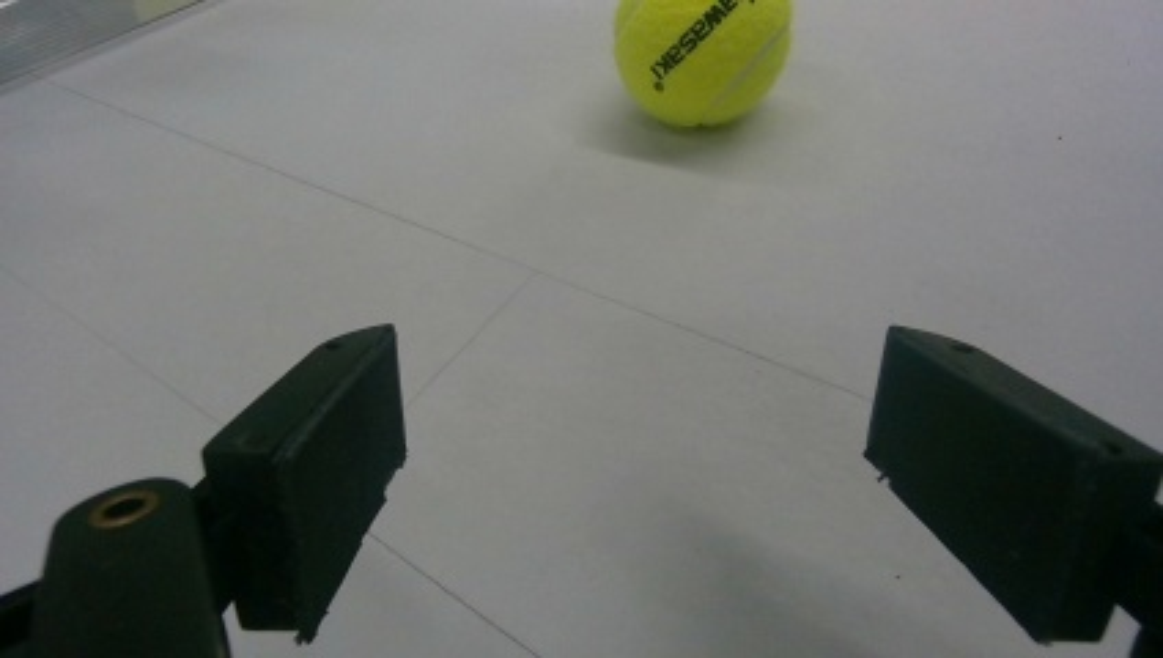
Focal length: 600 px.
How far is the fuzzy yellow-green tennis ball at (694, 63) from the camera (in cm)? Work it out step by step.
Physical size ~ 5.9 cm
Opposite edges: (618, 63), (783, 63)
Size in pixels = 783 - 618 = 165 px
Depth = focal length * physical size / size in pixels = 600 * 5.9 / 165 = 21.5 cm
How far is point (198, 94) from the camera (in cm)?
30.9
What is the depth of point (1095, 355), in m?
0.16
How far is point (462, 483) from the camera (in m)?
0.15
